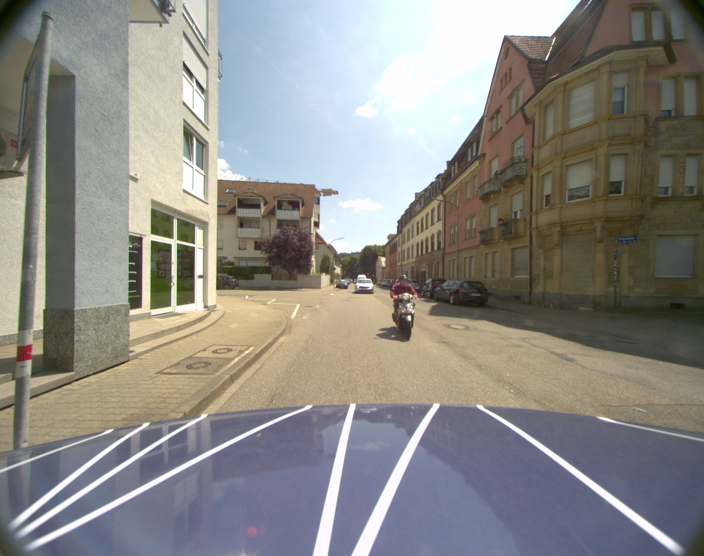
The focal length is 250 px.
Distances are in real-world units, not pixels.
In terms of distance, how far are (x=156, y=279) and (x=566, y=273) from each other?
56.2 ft

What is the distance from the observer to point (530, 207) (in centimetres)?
1390

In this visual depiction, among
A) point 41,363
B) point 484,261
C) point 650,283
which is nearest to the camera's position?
point 41,363

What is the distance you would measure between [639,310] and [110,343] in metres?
17.3

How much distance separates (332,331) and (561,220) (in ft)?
38.8

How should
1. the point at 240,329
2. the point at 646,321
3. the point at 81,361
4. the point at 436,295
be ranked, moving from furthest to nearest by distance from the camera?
the point at 436,295, the point at 646,321, the point at 240,329, the point at 81,361

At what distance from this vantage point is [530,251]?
14.0 meters

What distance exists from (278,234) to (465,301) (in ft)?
85.2

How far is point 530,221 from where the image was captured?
13.9 m

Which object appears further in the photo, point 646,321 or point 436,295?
point 436,295

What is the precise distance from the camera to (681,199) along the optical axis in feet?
33.6

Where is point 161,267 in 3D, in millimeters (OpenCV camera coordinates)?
(-6641, -447, 8547)

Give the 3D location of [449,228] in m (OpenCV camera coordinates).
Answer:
(10.03, -5.44, 25.87)

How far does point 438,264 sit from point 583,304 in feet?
58.7

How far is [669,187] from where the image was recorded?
10507 mm

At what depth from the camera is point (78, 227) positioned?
3.25m

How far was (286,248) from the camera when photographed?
28140 mm

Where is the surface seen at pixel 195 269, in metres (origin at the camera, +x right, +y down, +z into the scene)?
(-5.61, -0.39, 8.78)

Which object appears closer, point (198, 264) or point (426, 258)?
point (198, 264)

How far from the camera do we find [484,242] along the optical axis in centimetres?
1746

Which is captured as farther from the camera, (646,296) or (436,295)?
(436,295)

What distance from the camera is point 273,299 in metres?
17.1

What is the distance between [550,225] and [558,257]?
5.17 feet
